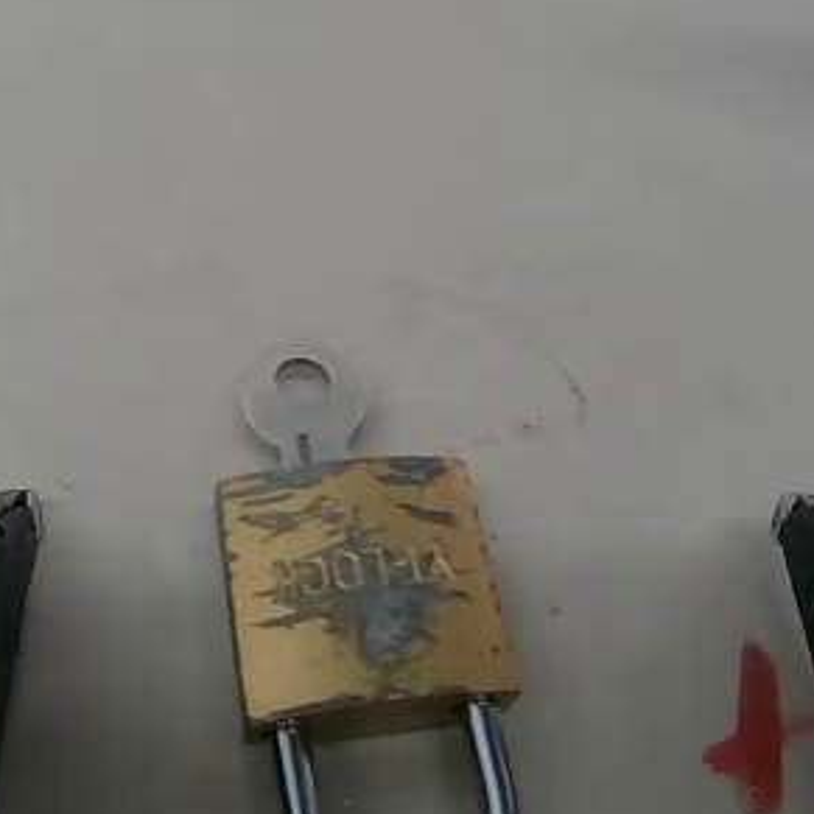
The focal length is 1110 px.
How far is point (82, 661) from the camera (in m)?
0.101
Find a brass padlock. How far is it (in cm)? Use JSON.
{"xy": [362, 602], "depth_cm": 9.4}
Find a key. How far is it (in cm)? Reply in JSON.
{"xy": [297, 404], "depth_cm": 11.4}
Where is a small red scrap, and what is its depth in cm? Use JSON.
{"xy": [759, 739], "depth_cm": 10.1}
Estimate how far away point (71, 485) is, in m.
0.110
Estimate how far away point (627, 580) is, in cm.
10.9
